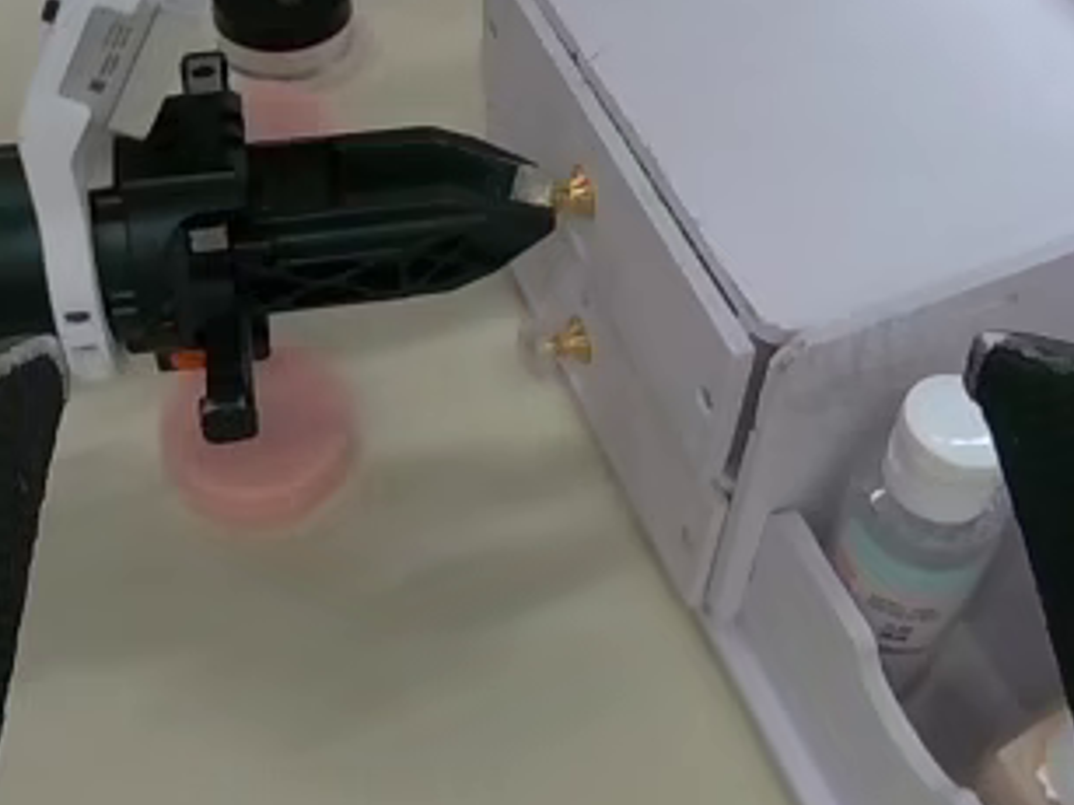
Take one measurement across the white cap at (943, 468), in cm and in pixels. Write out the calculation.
Actual size ~ 2.6 cm
Edge pixels: (907, 396), (968, 518)
Size in the image = sqrt((968 - 907)**2 + (518 - 396)**2) = 136 px
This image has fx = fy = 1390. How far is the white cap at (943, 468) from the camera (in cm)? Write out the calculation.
Depth = focal length * actual size / size in the image = 1390 * 2.6 / 136 = 26.6 cm
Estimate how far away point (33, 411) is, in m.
0.095
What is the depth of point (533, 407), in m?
0.404
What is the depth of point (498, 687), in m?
0.345
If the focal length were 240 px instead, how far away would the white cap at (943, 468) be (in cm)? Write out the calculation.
Depth = focal length * actual size / size in the image = 240 * 2.6 / 136 = 4.6 cm
